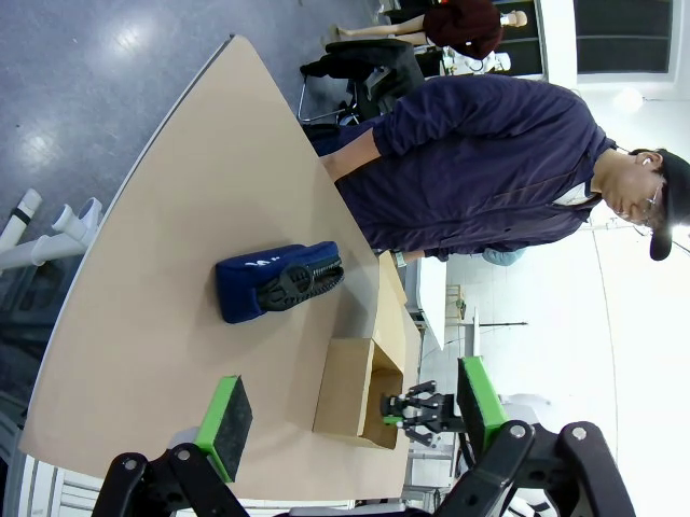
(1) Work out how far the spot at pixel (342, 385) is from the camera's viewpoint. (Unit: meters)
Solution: about 0.673 m
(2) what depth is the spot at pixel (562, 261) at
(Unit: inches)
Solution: about 181.0 in
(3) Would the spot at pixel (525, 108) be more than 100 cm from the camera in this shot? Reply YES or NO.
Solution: NO
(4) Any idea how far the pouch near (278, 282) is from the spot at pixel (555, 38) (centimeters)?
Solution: about 510.0 cm
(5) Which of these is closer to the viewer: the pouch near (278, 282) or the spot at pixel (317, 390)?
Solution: the pouch near (278, 282)
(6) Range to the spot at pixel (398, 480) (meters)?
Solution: about 1.105 m
